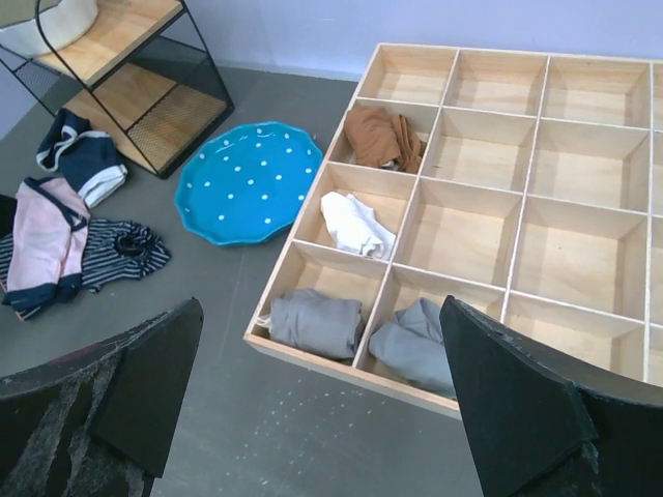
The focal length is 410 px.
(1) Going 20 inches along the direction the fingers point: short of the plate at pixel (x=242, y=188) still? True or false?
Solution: False.
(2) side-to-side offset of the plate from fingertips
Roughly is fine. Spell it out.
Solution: Left: four inches.
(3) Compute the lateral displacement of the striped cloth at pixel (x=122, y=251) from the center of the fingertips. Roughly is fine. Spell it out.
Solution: Left: ten inches.
